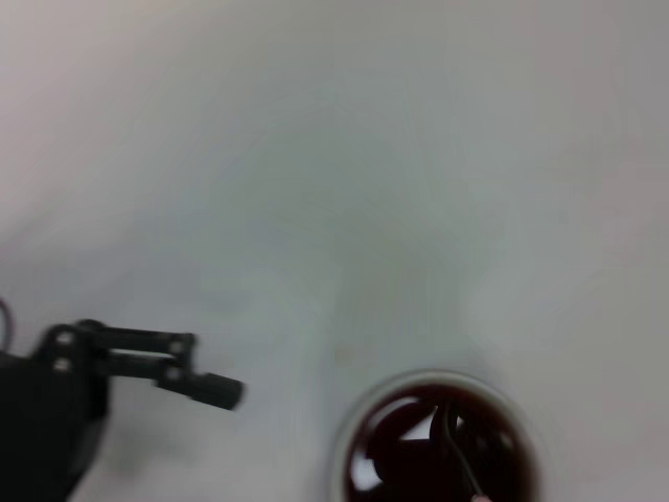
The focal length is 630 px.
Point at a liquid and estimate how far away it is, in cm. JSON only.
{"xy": [402, 459], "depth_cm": 30.9}
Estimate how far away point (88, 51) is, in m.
0.401
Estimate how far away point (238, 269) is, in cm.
34.9
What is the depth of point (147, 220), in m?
0.362
